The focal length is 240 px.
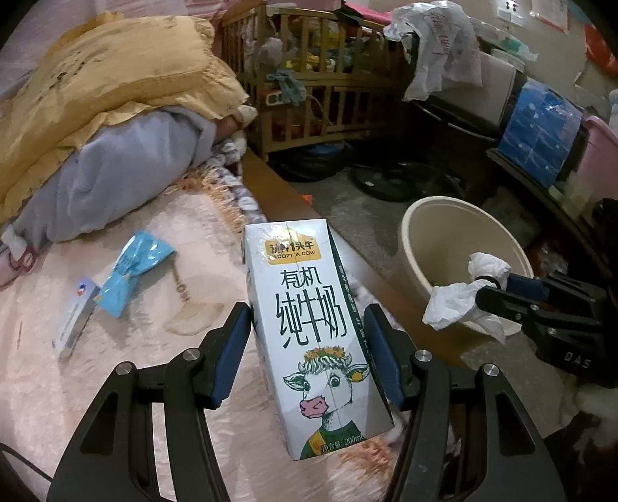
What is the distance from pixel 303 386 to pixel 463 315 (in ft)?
0.405

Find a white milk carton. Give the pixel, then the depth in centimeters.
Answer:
[311, 316], 10.4 centimeters

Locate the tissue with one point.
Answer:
(465, 296)

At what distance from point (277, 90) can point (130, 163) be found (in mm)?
702

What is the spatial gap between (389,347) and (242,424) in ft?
0.482

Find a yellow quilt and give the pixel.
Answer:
(113, 83)

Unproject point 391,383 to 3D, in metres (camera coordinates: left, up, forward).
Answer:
(-0.030, -0.047, 0.074)

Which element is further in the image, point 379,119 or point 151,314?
point 379,119

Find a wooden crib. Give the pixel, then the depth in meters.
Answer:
[323,83], 0.839 meters

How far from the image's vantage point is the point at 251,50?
0.646 metres

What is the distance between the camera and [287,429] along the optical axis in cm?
7.9

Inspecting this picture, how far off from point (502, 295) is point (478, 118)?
3.546 ft

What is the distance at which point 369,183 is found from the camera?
1.147 m

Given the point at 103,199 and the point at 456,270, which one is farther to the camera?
the point at 456,270

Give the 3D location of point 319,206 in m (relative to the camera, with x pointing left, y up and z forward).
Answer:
(-0.044, 0.197, 1.062)

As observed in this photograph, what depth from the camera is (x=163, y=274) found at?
0.835ft

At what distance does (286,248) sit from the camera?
0.121 m

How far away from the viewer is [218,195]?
0.316 m

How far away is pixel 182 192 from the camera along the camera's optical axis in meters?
0.328

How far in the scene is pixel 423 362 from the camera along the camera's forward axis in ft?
0.237

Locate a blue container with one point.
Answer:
[540,127]

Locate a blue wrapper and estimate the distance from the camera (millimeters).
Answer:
(133, 269), 230 millimeters
